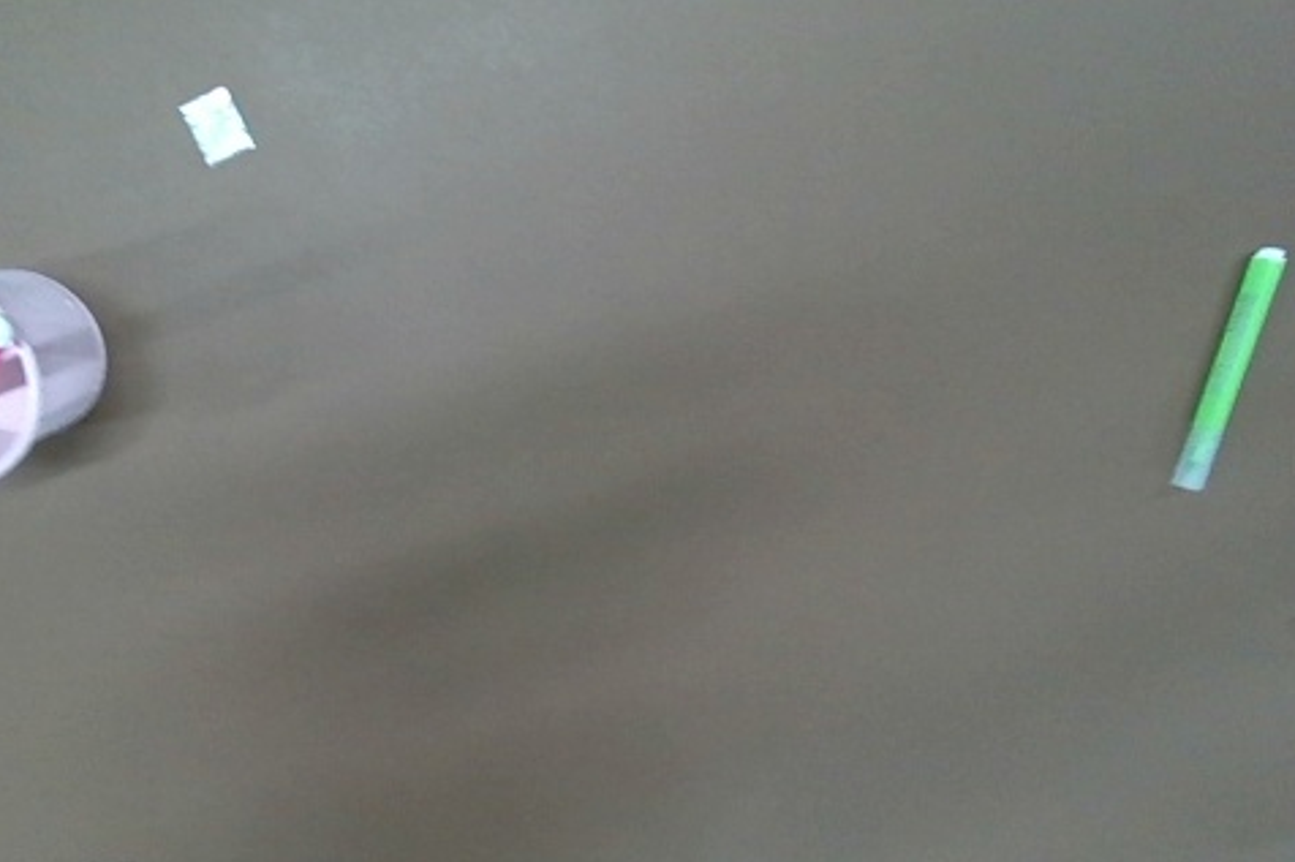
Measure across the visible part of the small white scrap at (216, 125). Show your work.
Actual span ≈ 3.2 cm
Edge pixels: (201, 94), (233, 157)
Span in the image = √((233 − 201)² + (157 − 94)²) = 71 px
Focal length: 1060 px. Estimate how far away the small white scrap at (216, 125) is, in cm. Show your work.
Depth = focal length × actual span ÷ span in the image = 1060 × 3.2 ÷ 71 = 47.8 cm
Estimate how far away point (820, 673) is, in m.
0.59
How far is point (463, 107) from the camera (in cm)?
50.2
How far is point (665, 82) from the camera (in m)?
0.51
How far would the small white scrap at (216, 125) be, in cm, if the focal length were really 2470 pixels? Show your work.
Depth = focal length × actual span ÷ span in the image = 2470 × 3.2 ÷ 71 = 111.3 cm
